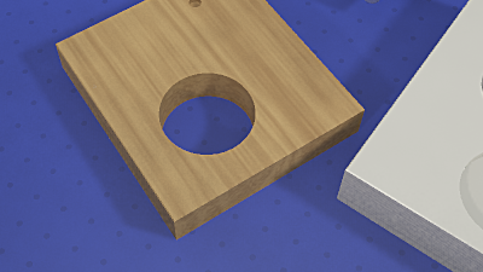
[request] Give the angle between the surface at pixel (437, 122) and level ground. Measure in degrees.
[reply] 0
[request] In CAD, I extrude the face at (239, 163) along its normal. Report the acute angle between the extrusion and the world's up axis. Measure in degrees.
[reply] 0
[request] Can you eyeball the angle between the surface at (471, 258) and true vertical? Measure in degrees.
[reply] 0
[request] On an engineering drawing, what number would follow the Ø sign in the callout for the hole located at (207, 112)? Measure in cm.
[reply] 5
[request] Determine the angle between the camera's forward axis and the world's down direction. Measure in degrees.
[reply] 31
